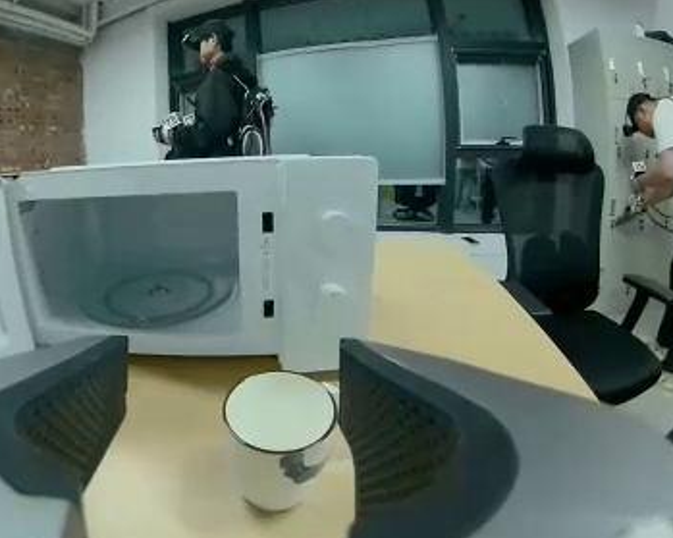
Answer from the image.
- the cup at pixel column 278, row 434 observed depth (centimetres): 17.6
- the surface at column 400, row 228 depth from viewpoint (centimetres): 269.6
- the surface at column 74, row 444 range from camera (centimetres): 5.4
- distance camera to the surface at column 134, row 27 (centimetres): 183.0
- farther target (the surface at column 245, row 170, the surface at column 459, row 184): surface at column 459, row 184
